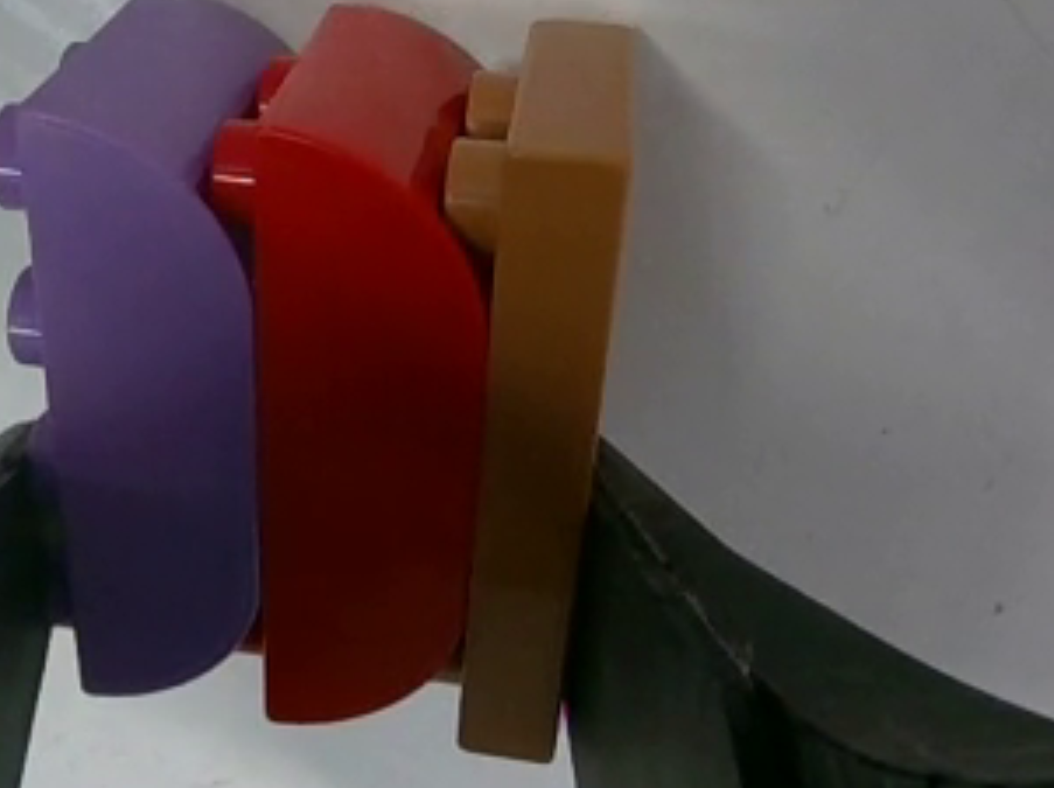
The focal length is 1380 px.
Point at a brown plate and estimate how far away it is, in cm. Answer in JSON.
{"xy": [548, 383], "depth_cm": 11.1}
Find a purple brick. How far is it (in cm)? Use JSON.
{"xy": [134, 348], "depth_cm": 11.6}
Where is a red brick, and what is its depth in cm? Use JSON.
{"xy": [362, 365], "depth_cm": 11.3}
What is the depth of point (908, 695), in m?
0.078
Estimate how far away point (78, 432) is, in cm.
12.1
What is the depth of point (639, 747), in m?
0.101
